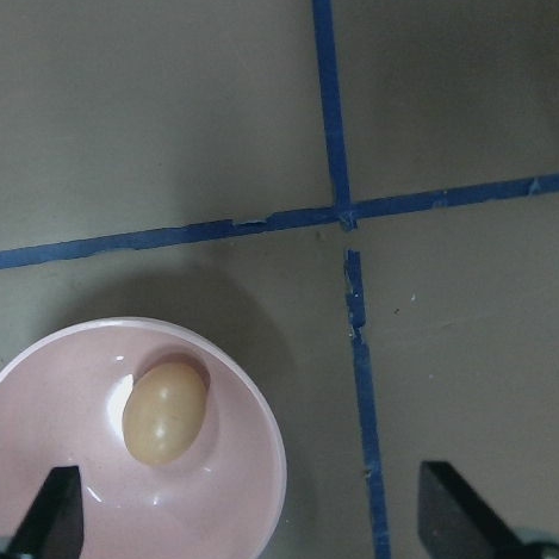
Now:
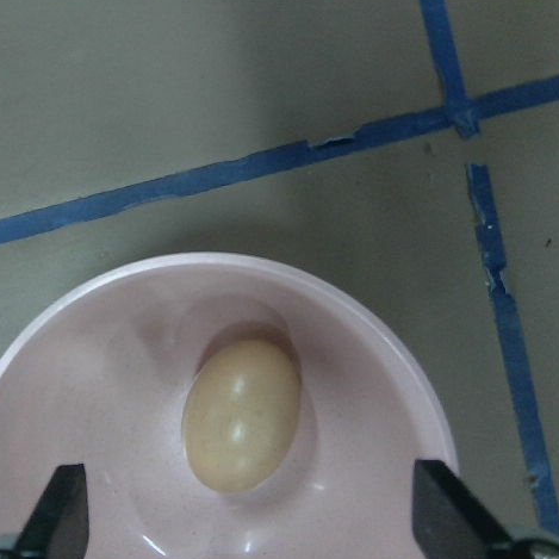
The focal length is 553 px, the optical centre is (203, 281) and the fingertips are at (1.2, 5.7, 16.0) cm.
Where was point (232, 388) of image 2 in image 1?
[158, 398]
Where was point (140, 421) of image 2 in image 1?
[93, 406]
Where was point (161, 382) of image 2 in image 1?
[111, 381]
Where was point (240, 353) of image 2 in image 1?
[167, 374]
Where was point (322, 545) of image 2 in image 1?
[209, 504]
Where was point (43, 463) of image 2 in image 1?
[23, 433]
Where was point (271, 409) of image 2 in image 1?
[183, 415]
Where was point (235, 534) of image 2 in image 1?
[153, 490]
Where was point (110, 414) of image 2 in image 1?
[72, 401]
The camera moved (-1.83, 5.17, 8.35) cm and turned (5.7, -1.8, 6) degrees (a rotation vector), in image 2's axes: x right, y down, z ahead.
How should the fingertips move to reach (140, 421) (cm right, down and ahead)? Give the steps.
Match in image 1: (93, 406)
Lens distortion: small
Corrected for the turn = (93, 406) rotated by (-5.7, 1.8, -6) degrees = (125, 475)
Shift in y = 475 − 421 = 54 px
Pixels from centre = 475 − 281 = 194 px
Depth = (focal length × move down − pixels from centre × move ahead) / shift = (553 × 5.17 − 194 × 8.35) / 54 = (2859.01 − 1619.9) / 54 = 1239.11 / 54 = 22.9 cm
Right of the camera = (x − centre x) × depth / focal length = (140 − 203) × 22.9 / 553 = -2.6 cm
Down from the camera = (y − centre y) × depth / focal length = (421 − 281) × 22.9 / 553 = 5.8 cm
From the fingertips = (right, down, depth) − fingertips = (-2.6, 5.8, 22.9) − (1.2, 5.7, 16.0) = (-3.8, 0.1, 6.9) cm
Between the fingers? no
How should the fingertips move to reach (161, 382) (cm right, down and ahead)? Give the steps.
Match in image 1: (111, 381)
Lens distortion: small
Corrected for the turn = (111, 381) rotated by (-5.7, 1.8, -6) degrees = (141, 447)
Shift in y = 447 − 382 = 65 px
Pixels from centre = 447 − 281 = 166 px
Depth = (focal length × move down − pixels from centre × move ahead) / shift = (553 × 5.17 − 166 × 8.35) / 65 = (2859.01 − 1386.1) / 65 = 1472.91 / 65 = 22.7 cm
Right of the camera = (x − centre x) × depth / focal length = (161 − 203) × 22.7 / 553 = -1.7 cm
Down from the camera = (y − centre y) × depth / focal length = (382 − 281) × 22.7 / 553 = 4.1 cm
From the fingertips = (right, down, depth) − fingertips = (-1.7, 4.1, 22.7) − (1.2, 5.7, 16.0) = (-2.9, -1.6, 6.7) cm
Between the fingers? no
